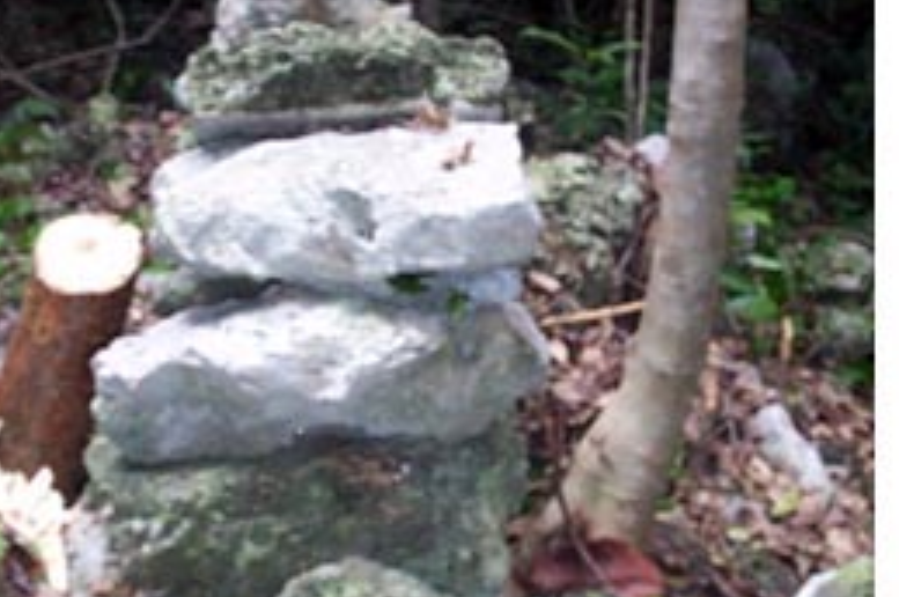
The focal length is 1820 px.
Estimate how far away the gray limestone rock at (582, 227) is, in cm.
415.2
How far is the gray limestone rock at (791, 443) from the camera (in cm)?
416.8
